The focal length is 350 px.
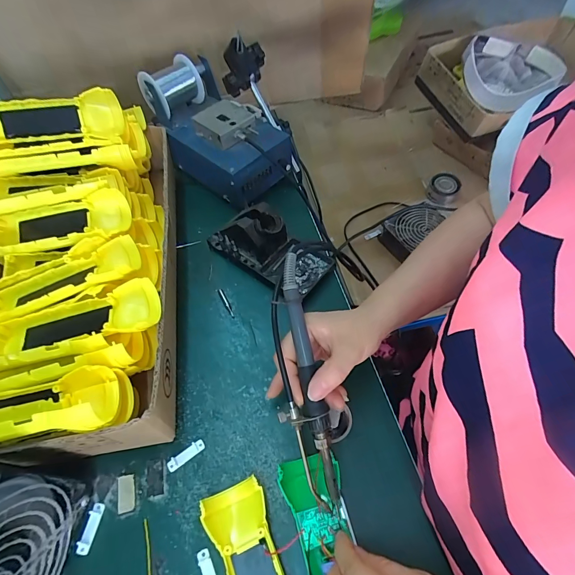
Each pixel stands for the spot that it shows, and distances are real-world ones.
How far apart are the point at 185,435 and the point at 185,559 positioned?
3.89 inches

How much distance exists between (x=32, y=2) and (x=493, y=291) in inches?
25.92

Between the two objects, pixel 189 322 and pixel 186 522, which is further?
pixel 189 322

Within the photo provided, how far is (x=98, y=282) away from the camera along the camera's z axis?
344 millimetres

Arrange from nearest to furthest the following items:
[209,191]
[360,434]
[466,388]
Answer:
[466,388], [360,434], [209,191]

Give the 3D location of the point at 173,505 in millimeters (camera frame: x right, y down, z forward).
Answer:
(-102, 197, 316)

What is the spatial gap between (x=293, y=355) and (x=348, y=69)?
0.66m

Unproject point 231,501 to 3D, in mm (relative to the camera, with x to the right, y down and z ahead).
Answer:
(-49, 189, 309)

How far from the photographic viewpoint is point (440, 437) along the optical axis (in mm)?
242

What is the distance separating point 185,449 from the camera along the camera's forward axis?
1.112ft

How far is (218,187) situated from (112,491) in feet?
1.28

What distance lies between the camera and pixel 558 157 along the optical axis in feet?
0.78

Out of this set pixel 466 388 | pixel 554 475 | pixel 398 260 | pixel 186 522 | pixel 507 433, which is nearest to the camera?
pixel 554 475

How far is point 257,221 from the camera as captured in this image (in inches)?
15.92

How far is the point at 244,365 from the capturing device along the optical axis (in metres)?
0.39

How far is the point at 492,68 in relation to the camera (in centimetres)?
81.1

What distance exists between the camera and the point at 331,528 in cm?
27.8

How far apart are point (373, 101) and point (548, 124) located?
776 mm

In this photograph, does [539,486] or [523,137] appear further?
[523,137]

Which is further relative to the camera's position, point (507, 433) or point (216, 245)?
point (216, 245)

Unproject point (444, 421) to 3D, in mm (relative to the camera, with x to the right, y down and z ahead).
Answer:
(108, 92, 240)

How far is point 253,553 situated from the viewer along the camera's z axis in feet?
0.94

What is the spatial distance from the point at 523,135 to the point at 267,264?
0.951 ft
